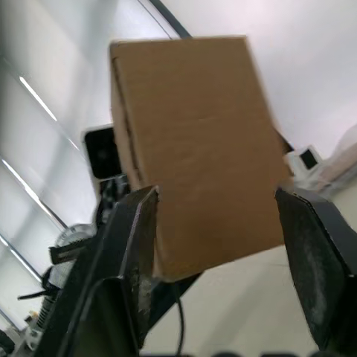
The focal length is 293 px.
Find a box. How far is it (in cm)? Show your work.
Position in the image: (199, 140)
Edge pixels: (167, 40), (233, 259)
Size in the image = sqrt((233 - 167)**2 + (259 - 40)**2) = 229 px
True size ~ 9.1 cm
Depth = focal length * true size / size in the image = 293 * 9.1 / 229 = 11.6 cm
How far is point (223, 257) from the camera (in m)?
0.108
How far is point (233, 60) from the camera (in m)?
0.124
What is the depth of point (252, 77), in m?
0.125
